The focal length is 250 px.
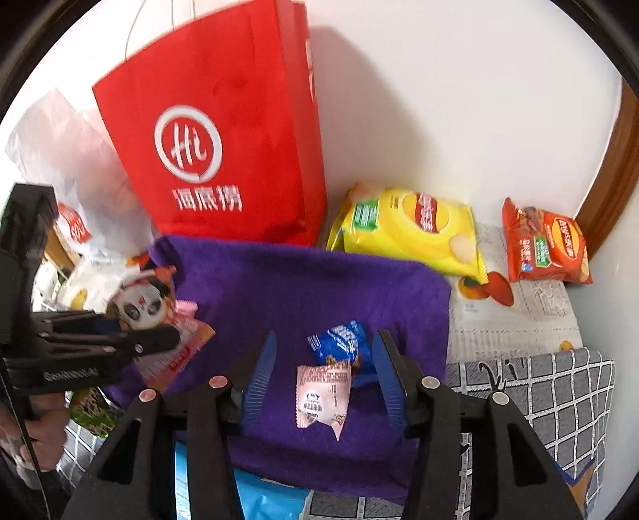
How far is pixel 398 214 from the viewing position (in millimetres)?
264

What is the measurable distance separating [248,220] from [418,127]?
225 mm

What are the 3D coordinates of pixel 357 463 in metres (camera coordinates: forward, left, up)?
(0.146, -0.025, -0.147)

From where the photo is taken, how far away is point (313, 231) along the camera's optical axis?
10.55 inches

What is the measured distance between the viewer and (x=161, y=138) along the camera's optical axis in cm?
17.7

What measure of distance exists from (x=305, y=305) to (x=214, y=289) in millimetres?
110

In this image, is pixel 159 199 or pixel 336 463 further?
pixel 159 199

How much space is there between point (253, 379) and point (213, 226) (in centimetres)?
23.1

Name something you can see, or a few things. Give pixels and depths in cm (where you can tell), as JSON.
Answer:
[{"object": "red paper bag", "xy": [224, 140], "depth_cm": 17.7}, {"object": "blue candy", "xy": [340, 343], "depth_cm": 20.3}, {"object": "white plastic bag", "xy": [76, 168]}, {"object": "pale pink packet", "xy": [323, 393], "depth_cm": 15.4}, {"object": "light blue packet", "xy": [271, 499]}, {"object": "orange chip bag", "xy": [545, 244]}]

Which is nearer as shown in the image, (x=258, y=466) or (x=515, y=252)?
(x=258, y=466)

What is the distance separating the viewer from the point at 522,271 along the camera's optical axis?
0.798 ft

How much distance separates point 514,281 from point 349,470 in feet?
0.952

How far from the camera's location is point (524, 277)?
24.7cm

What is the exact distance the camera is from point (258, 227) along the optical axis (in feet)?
0.825

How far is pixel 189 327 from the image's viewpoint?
0.174m

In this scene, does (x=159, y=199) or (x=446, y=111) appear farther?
(x=159, y=199)

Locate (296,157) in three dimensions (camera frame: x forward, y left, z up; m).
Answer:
(0.183, 0.022, 0.092)

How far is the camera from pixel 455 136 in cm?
23.8
